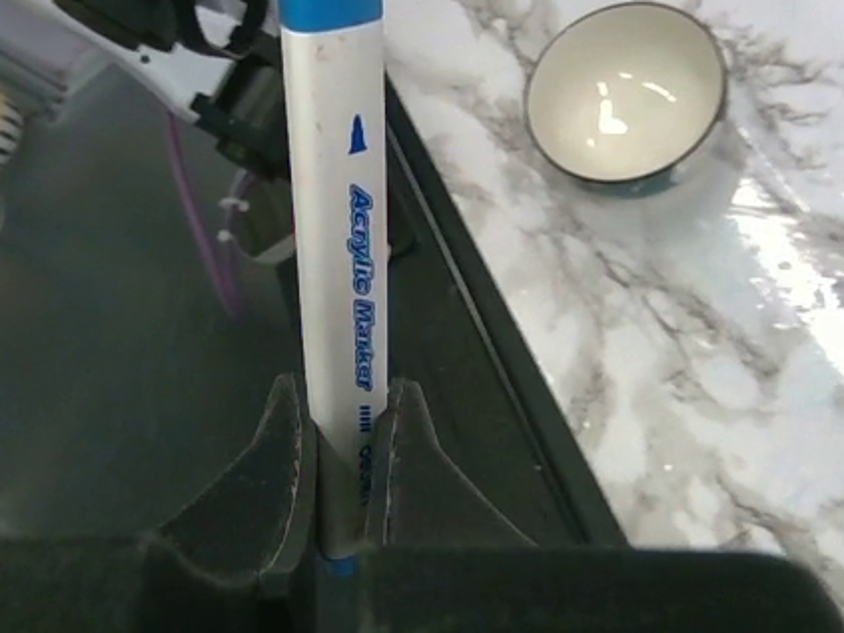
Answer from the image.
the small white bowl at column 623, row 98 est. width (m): 0.112
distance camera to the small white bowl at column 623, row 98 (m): 0.493
